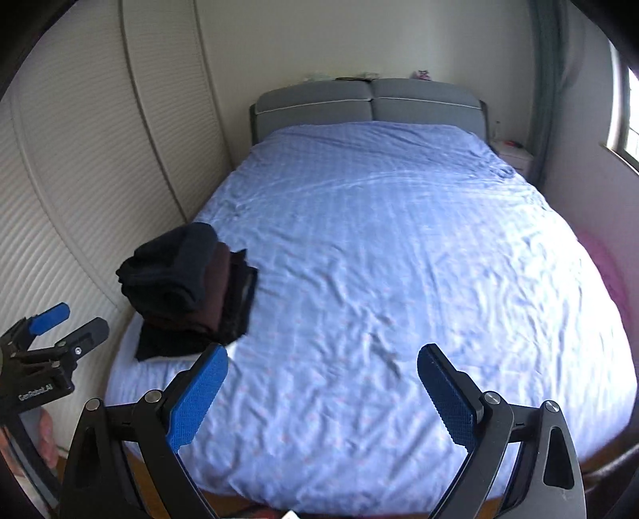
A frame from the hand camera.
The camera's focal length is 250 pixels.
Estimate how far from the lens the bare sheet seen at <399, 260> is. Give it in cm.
Depth: 63.6 cm.
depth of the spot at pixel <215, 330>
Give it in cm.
About 43.2 cm.
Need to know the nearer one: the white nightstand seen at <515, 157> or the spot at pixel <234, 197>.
Going with the spot at pixel <234, 197>.
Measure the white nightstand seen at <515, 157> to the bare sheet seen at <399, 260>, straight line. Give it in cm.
It comes to 187.9 cm.
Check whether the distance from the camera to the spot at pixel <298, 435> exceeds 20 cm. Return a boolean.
True
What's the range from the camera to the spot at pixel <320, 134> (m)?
Roughly 1.361 m from the viewpoint.
